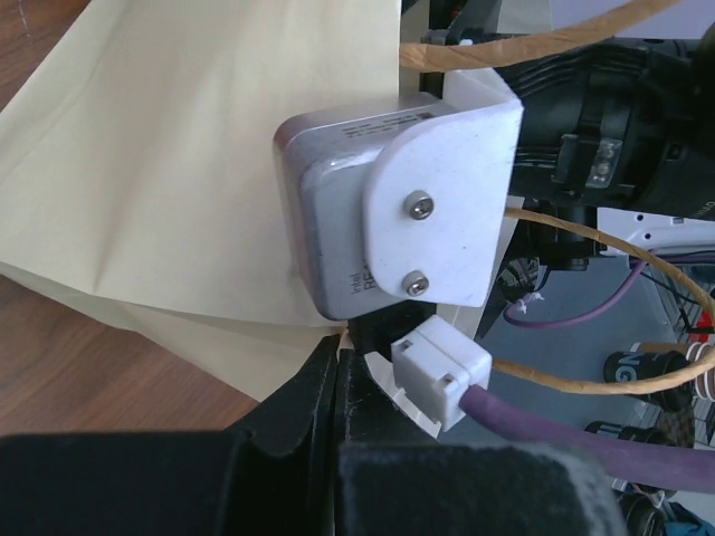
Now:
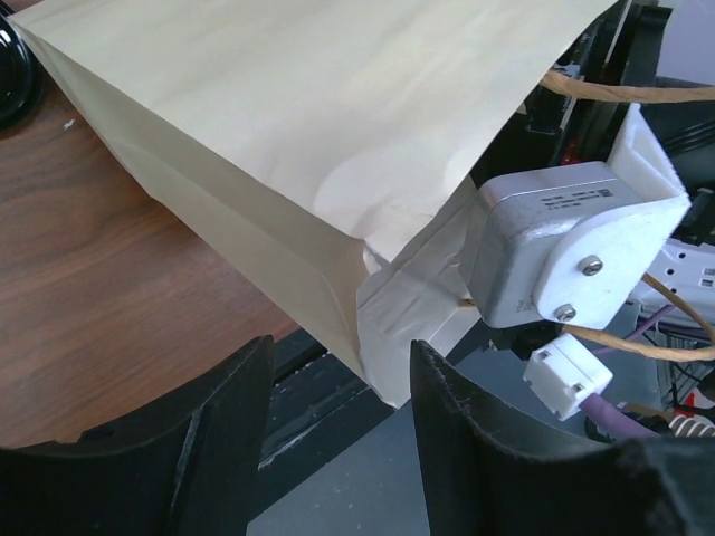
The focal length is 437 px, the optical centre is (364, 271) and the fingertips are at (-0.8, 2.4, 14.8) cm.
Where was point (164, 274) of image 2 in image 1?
[131, 364]
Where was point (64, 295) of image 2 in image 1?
[31, 417]
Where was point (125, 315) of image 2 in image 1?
[103, 416]
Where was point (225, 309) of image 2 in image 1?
[204, 379]
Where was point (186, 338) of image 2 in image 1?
[172, 421]
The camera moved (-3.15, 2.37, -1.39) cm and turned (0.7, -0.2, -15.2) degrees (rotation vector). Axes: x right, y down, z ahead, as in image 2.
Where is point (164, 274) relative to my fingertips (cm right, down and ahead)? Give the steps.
Same point in image 1: (131, 364)
Lens distortion: small
Without the rotation = (131, 364) rotated by (-0.7, 0.2, 15.2) degrees = (116, 305)
Shift in x = 116 − 164 = -48 px
Pixels from centre = 116 − 364 = -248 px
Depth = (focal length × move right − pixels from centre × move ahead) ÷ shift = (437 × (-3.15) − (-248) × (-1.39)) ÷ (-48) = (-1376.55 − 344.72) ÷ (-48) = -1721.27 ÷ (-48) = 35.9 cm
Right of the camera = (x − centre x) × depth ÷ focal length = (164 − 364) × 35.9 ÷ 437 = -16.4 cm
Down from the camera = (y − centre y) × depth ÷ focal length = (274 − 271) × 35.9 ÷ 437 = 0.2 cm
From the fingertips = (right, down, depth) − fingertips = (-16.4, 0.2, 35.9) − (-0.8, 2.4, 14.8) = (-15.6, -2.2, 21.1) cm
Is that point where the fingertips would close? no
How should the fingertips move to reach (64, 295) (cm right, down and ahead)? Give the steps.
Same point in image 1: (31, 417)
Lens distortion: small
Without the rotation = (31, 417) rotated by (-0.7, 0.2, 15.2) degrees = (5, 330)
Shift in x = 5 − 64 = -59 px
Pixels from centre = 5 − 364 = -359 px
Depth = (focal length × move right − pixels from centre × move ahead) ÷ shift = (437 × (-3.15) − (-359) × (-1.39)) ÷ (-59) = (-1376.55 − 499.01) ÷ (-59) = -1875.56 ÷ (-59) = 31.8 cm
Right of the camera ≈ -22.2 cm
Down from the camera ≈ 1.8 cm
From the fingertips = (right, down, depth) − fingertips = (-22.2, 1.8, 31.8) − (-0.8, 2.4, 14.8) = (-21.4, -0.6, 17.0) cm
Is that point where the fingertips would close? no
